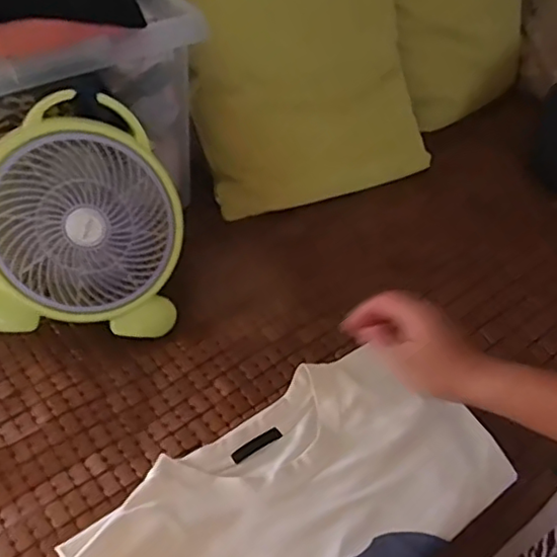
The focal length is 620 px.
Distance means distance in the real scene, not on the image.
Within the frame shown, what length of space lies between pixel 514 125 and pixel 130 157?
84.4cm

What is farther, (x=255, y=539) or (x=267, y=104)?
(x=267, y=104)

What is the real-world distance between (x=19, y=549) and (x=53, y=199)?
1.138ft

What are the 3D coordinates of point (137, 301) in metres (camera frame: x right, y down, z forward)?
(-0.162, 0.031, 0.735)

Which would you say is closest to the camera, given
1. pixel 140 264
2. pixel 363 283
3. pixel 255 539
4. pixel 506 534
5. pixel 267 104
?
pixel 255 539

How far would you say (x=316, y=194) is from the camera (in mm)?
1163

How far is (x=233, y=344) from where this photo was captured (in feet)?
2.484

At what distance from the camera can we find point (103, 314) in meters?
0.730

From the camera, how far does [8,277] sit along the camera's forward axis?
67.1 centimetres

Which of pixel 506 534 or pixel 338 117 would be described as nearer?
pixel 506 534

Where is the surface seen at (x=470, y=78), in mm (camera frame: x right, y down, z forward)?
(385, -390, 1248)

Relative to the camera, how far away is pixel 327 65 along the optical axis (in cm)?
108.8

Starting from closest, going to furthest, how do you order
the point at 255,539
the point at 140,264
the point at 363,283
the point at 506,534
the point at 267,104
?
the point at 255,539 → the point at 506,534 → the point at 140,264 → the point at 363,283 → the point at 267,104

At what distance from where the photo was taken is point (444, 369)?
20.61 inches

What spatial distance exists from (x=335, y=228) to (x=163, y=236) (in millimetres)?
287

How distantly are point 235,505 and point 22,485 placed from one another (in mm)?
216

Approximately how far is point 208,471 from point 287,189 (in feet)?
2.156

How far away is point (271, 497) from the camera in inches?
23.00

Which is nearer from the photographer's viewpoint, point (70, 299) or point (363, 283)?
point (70, 299)

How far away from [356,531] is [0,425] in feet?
1.265

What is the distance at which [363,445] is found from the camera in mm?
637

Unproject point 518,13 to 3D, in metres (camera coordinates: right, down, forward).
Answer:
(0.505, -0.546, 1.322)

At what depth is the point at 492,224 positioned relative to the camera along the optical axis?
98.1 centimetres
